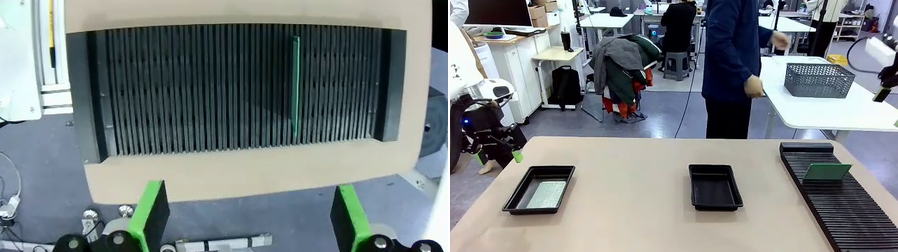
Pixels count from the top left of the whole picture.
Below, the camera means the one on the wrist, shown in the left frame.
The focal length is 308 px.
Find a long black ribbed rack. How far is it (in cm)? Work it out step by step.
Position in the image: (185, 91)
Endpoints: (245, 24), (253, 148)
Apparent size = √((253 − 245)² + (148 − 24)²) = 124 px
Actual size ≈ 17.7 cm
Distance from the camera = focal length × actual size / apparent size = 308 × 17.7 / 124 = 44.0 cm
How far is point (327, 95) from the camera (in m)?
0.450
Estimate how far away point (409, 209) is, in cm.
172.9
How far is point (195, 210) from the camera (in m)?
1.460
